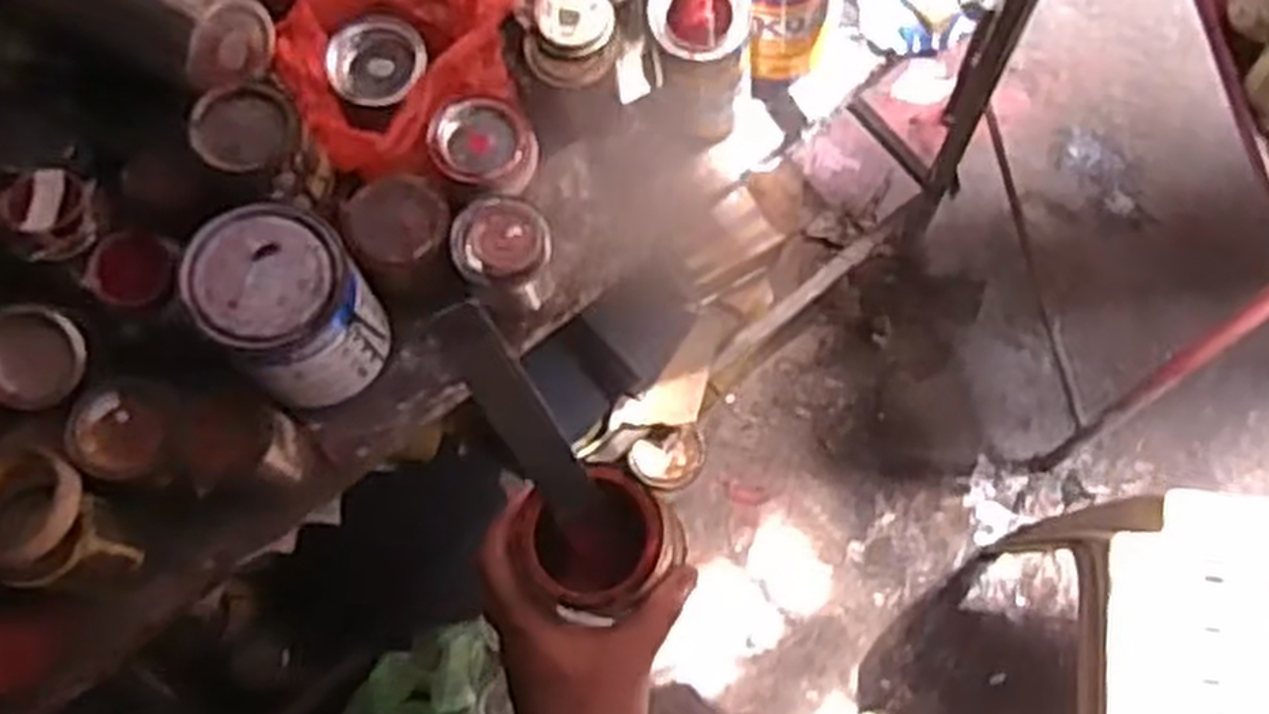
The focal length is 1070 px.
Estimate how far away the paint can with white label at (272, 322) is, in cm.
73.7
